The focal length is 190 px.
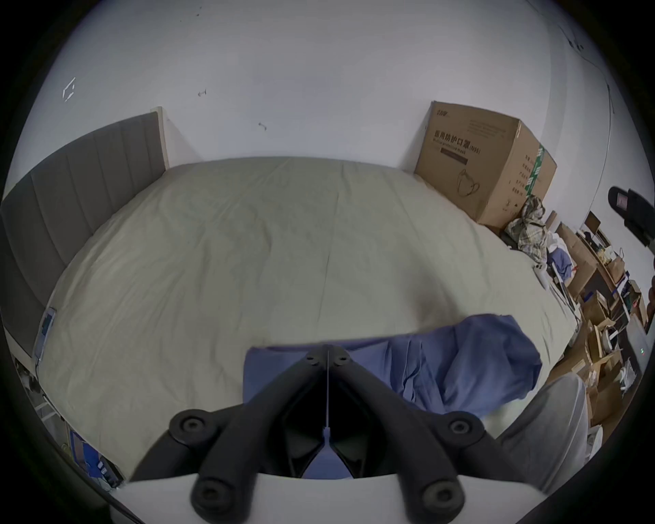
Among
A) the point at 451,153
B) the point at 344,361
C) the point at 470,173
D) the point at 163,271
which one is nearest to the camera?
the point at 344,361

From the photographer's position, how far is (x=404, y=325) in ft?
0.881

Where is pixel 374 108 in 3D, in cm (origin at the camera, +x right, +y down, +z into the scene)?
(24.8, -81.4, 79.5)

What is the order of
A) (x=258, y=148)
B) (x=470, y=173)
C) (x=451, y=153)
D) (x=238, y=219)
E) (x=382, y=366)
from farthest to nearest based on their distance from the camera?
(x=258, y=148) → (x=451, y=153) → (x=470, y=173) → (x=238, y=219) → (x=382, y=366)

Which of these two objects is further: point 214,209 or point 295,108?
point 295,108

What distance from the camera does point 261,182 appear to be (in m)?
0.597

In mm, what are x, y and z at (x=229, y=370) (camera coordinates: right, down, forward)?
(-118, 128, 188)

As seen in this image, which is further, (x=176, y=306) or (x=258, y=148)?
(x=258, y=148)

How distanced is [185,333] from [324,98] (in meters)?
1.073

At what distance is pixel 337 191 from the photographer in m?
0.598

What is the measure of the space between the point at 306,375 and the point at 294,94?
1.082 meters

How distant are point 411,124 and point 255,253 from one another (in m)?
1.122

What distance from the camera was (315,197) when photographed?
0.544m

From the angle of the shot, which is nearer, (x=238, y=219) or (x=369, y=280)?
(x=369, y=280)

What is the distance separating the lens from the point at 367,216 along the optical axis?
1.638ft

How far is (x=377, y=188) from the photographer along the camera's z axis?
68.4 cm

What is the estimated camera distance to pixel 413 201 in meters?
0.649

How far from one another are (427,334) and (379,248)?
0.680ft

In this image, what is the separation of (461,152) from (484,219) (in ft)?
1.116

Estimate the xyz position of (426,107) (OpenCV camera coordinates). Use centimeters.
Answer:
(56.9, -89.4, 78.3)

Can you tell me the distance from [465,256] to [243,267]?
0.529 meters

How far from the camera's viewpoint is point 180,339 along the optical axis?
19.9 centimetres

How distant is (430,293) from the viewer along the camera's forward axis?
1.062 feet
